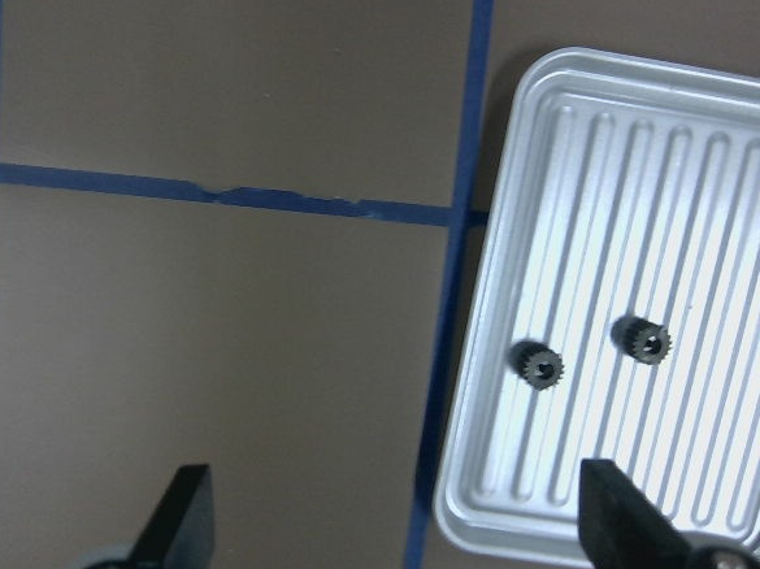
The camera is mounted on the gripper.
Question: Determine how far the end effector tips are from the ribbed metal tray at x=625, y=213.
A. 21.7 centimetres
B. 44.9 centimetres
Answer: A

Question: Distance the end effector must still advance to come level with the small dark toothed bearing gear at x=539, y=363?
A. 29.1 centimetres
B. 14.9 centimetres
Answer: B

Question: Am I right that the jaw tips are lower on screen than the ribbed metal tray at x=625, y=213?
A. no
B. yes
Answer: B

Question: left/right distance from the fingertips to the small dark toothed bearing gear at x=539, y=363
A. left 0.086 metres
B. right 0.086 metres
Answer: B

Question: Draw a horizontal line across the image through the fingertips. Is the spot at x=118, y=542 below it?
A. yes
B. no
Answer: A

